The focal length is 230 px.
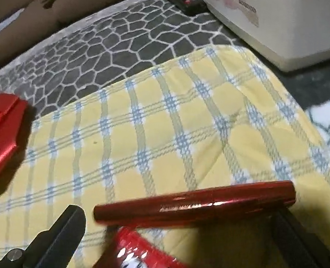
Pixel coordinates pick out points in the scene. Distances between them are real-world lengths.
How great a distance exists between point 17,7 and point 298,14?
155.4 cm

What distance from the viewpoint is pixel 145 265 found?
0.367 ft

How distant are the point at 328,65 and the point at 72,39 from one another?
375 millimetres

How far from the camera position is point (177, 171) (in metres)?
0.145

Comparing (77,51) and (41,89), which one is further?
(77,51)

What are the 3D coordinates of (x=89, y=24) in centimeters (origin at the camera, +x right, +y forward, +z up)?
(-14.1, 36.3, 20.0)

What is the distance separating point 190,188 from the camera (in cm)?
13.5

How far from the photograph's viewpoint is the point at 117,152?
170mm

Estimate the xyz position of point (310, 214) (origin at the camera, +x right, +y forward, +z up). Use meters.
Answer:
(0.082, 0.103, -0.045)

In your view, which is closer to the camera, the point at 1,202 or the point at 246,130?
the point at 246,130

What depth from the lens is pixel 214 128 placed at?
0.510 feet

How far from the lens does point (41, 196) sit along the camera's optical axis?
0.550ft

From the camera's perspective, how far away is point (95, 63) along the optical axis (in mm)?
264

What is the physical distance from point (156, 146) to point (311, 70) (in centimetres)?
15.2

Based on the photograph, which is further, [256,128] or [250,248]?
[256,128]

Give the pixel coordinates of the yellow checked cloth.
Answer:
[146, 125]

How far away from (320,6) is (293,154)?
0.360ft

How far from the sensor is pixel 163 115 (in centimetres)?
17.7
